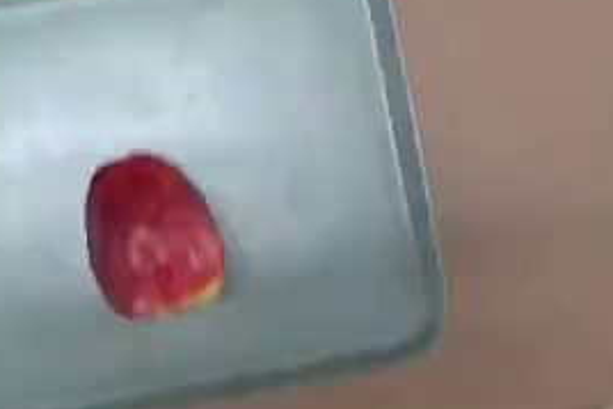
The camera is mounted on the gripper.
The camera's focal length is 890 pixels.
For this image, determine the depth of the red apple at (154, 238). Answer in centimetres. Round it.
about 44 cm
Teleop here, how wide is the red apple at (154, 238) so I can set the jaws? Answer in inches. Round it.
about 3 in
